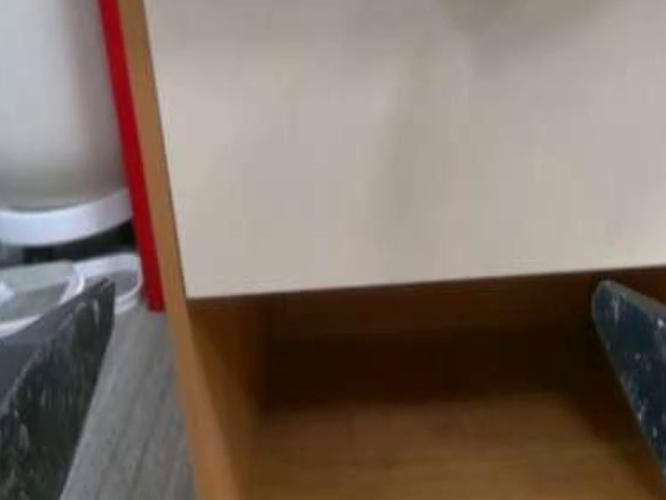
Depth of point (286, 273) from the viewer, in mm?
325 mm
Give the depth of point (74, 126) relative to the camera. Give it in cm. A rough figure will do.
91 cm
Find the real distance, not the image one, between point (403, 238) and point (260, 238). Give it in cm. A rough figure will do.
8 cm
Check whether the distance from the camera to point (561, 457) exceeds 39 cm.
Yes
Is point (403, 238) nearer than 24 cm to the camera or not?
No
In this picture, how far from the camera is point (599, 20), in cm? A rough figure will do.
28 cm
